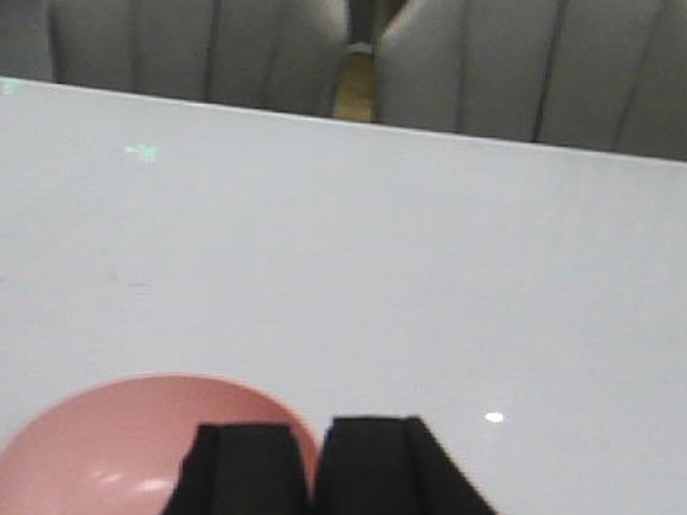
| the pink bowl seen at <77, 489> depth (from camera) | 39cm. |
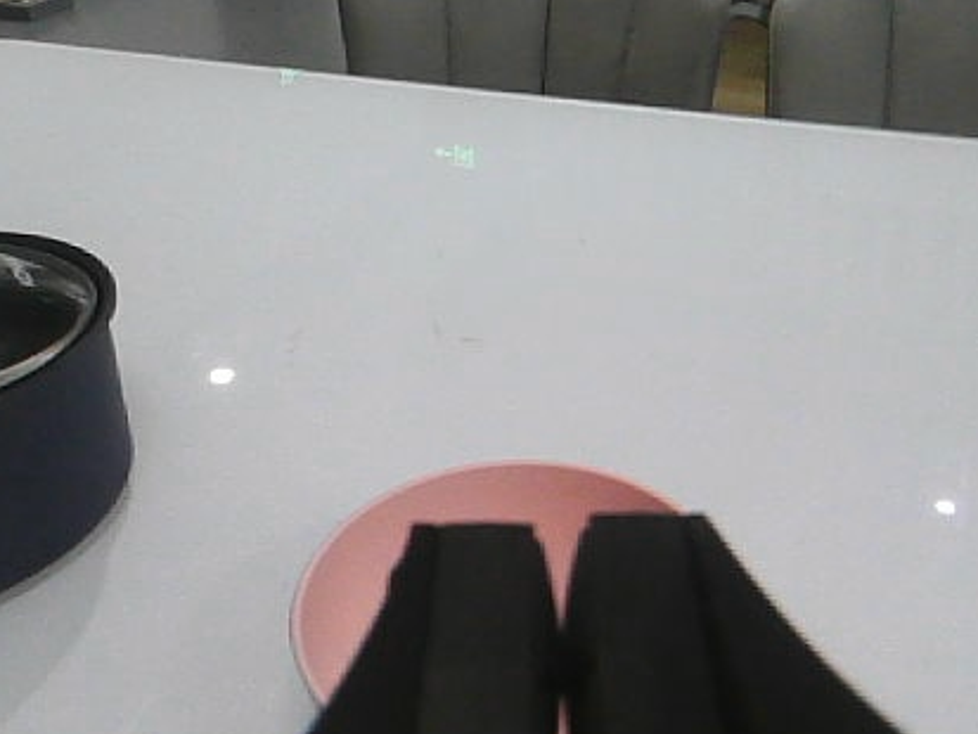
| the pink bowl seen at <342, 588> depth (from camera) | 38cm. |
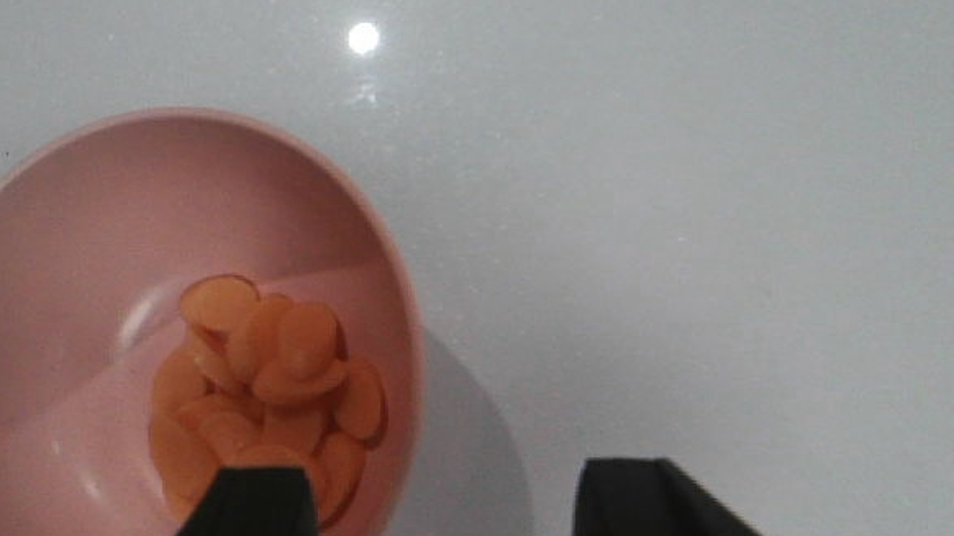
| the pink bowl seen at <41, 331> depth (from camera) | 22cm. |
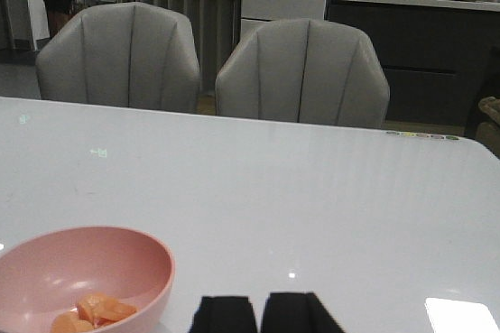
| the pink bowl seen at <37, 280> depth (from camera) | 35cm. |
